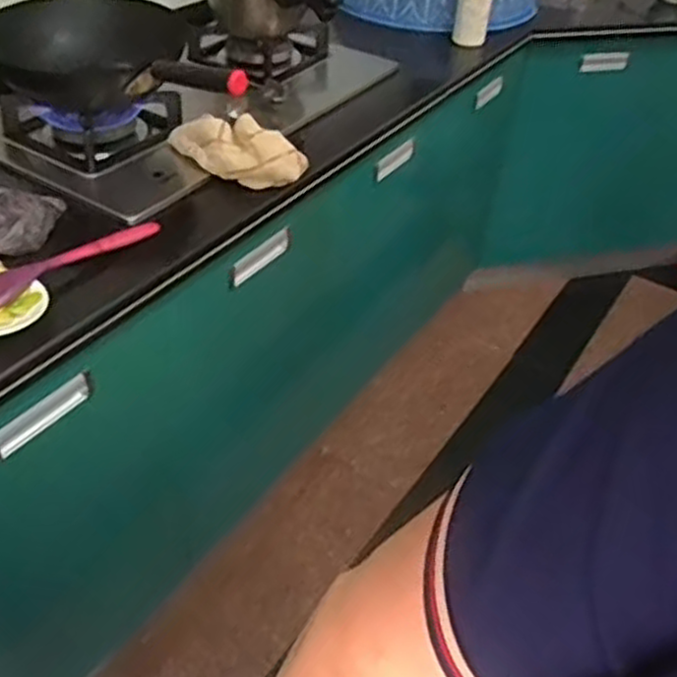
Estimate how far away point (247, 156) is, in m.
1.039
